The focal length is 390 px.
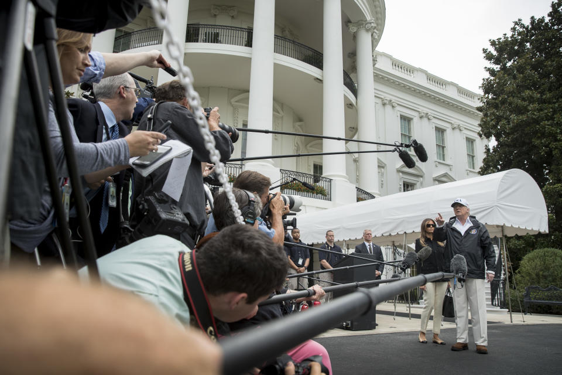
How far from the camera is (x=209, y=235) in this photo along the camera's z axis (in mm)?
1869

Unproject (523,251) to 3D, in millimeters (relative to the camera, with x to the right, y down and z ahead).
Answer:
(10662, 2798, 17031)

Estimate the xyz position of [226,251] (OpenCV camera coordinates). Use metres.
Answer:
(-0.17, 0.20, 1.22)

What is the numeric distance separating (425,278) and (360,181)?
16955mm

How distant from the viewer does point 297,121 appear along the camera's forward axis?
66.6 ft

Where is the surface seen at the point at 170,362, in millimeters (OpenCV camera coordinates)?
(-91, 145, 319)

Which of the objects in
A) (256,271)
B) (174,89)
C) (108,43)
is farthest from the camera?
(108,43)

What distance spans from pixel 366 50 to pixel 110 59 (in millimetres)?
19017

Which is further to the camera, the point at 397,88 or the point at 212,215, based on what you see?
the point at 397,88

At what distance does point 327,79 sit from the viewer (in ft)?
52.6

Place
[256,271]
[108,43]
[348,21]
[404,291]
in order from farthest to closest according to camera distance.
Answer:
[348,21] > [108,43] > [404,291] > [256,271]

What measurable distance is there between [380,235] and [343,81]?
11102mm

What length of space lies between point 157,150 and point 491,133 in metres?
19.4

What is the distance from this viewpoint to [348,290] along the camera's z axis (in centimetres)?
666

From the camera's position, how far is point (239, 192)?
239cm

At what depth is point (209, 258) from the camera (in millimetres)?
1228

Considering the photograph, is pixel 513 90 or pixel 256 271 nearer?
pixel 256 271

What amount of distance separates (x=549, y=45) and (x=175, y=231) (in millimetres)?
20762

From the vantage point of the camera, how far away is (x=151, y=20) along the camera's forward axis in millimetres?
18484

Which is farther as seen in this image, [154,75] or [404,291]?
[154,75]

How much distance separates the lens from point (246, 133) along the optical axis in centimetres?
1627

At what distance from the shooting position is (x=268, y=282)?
1.24m

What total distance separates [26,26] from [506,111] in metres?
20.0
